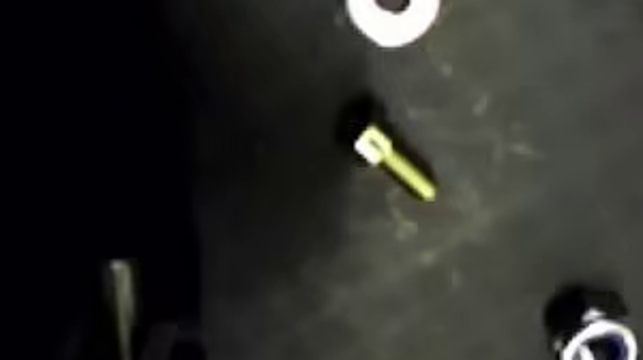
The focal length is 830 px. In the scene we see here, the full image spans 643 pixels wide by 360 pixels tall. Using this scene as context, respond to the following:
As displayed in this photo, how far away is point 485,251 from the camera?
0.565ft

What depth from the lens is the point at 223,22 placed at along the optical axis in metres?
0.150

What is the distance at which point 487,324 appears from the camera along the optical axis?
0.590 feet

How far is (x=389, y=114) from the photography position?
0.158 m

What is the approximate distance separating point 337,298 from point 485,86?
0.182 ft

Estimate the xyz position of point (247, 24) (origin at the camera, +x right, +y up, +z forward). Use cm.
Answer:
(-1.3, 2.9, 15.1)

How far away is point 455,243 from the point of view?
0.171 meters

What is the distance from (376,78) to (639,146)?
0.188 feet

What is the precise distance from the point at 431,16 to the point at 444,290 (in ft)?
0.199

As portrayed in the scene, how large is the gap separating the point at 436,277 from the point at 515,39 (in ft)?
0.177

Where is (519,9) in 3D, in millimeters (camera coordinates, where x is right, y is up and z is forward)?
(37, 33, 150)

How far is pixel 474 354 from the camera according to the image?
0.602 feet

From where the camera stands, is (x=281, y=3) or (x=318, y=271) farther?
(x=318, y=271)

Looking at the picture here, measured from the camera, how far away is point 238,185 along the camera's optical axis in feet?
0.539

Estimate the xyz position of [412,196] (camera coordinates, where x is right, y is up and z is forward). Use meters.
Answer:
(0.018, -0.003, 0.165)

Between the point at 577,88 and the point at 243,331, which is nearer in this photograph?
the point at 577,88

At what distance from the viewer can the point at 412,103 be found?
0.519 ft

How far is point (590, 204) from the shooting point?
168 millimetres

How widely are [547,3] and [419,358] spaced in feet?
0.276

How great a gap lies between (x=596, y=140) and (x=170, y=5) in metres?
0.088

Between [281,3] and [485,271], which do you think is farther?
[485,271]
